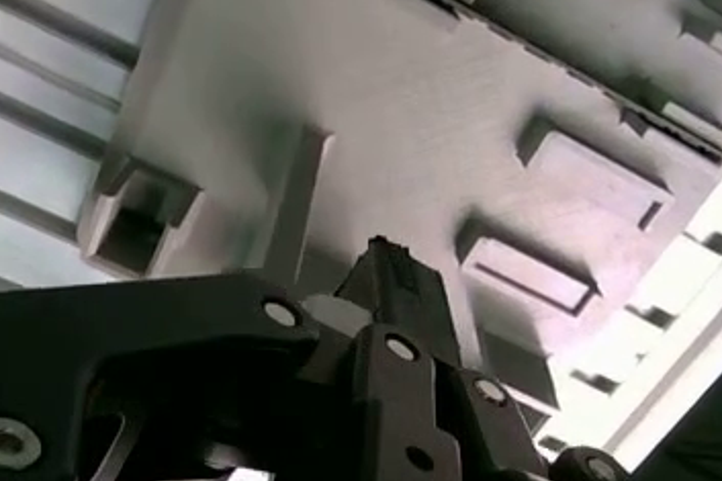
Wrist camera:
Prompt: Would the grey holder block at (138, 211) go between two walls 2 cm apart?
Response: no

Prompt: What distance is the grey holder block at (138, 211) from the camera at?
Response: 31.7 cm

